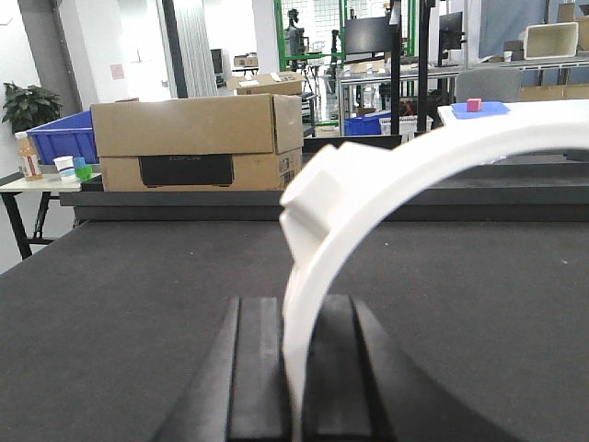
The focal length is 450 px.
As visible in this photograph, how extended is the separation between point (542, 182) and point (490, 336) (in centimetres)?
56.7

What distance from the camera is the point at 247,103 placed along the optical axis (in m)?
1.008

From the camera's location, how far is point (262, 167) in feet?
3.425

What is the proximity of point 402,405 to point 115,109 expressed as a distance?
1.119 metres

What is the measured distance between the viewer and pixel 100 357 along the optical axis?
2.145 feet

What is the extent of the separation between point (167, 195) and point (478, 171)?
2.483 feet

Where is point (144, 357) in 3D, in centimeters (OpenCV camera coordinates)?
(-20.7, 21.2, 64.3)

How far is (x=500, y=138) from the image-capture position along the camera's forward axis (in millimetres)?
83

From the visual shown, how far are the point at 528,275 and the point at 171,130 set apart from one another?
0.792 metres

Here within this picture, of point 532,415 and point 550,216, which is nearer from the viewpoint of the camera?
point 532,415

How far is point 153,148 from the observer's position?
1.086 meters

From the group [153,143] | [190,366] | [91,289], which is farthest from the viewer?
[153,143]

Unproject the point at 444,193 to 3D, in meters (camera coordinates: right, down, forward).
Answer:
(0.310, -0.026, 0.933)

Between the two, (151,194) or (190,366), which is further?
(151,194)

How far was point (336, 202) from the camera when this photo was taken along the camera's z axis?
8.7cm

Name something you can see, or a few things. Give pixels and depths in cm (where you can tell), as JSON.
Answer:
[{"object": "white band", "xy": [368, 193]}, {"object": "bottle", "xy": [29, 158], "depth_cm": 171.8}]

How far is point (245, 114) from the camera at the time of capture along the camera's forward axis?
1014mm

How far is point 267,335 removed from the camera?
9.2 centimetres
